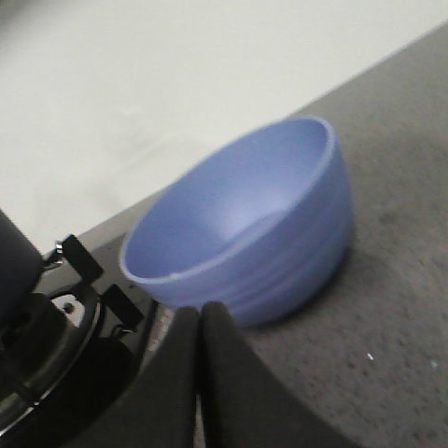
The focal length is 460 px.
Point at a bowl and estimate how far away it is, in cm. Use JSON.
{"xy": [243, 246], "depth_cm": 20.2}
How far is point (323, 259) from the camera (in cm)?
23.1
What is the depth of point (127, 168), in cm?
61.1
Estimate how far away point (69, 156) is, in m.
0.61
